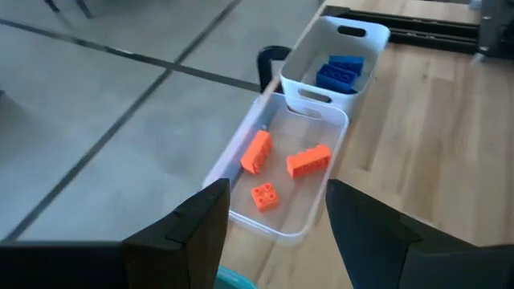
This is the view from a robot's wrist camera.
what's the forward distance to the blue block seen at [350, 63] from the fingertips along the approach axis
41.5 cm
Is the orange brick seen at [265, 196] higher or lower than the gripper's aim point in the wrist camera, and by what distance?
13.5 cm down
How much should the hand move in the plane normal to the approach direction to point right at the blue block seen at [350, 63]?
16.1 cm to the right, 3.7 cm up
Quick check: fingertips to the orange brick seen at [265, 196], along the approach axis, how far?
22.5 cm
